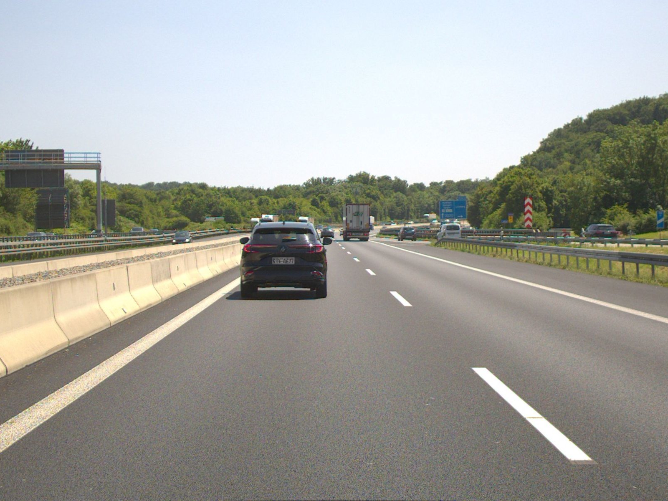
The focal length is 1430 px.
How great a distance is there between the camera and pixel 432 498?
25.7 feet

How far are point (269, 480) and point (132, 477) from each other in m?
0.82

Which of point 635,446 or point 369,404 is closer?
point 635,446

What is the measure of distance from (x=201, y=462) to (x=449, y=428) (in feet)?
7.61

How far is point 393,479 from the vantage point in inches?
335

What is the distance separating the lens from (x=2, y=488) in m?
8.27

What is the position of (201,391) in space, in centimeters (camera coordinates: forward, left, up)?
(1283, 119, -126)

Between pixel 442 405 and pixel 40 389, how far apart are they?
3.73 m

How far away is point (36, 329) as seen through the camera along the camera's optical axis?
1589cm

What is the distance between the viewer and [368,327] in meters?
20.7

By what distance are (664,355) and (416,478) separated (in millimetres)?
8703

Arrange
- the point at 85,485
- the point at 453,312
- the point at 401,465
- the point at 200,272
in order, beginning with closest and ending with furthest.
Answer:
the point at 85,485 < the point at 401,465 < the point at 453,312 < the point at 200,272

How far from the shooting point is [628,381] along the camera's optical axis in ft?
44.6

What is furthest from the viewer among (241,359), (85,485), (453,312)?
(453,312)

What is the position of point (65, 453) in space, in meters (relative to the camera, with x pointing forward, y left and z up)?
(9.34, 1.75, -1.32)

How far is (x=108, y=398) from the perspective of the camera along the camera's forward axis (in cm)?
1231

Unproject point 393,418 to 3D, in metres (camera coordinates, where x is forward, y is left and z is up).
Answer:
(11.15, -0.46, -1.30)

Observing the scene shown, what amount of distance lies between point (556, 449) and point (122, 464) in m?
2.88

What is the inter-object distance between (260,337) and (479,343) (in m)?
2.91

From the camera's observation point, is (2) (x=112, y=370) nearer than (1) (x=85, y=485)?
No

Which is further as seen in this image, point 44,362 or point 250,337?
point 250,337

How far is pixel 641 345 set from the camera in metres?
18.1

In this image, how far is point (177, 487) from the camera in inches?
326
